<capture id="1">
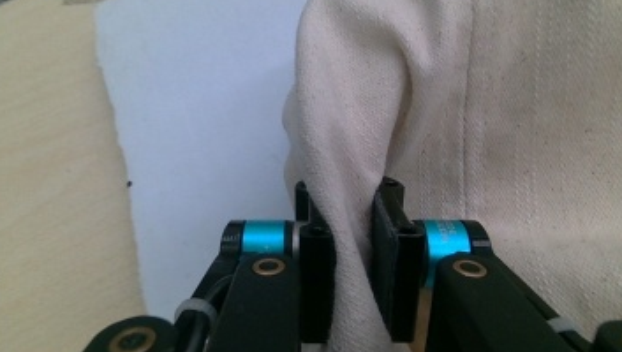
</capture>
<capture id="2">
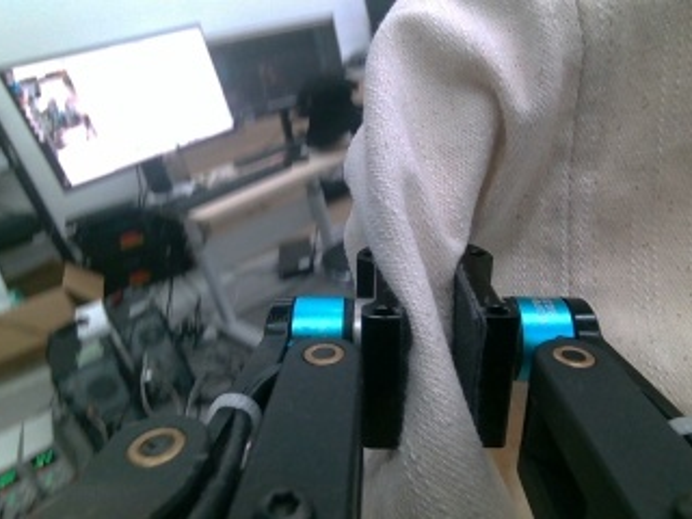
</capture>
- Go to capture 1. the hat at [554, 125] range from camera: 5.4 inches
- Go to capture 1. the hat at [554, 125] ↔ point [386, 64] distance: 2.9 inches
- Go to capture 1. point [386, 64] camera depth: 4.3 inches
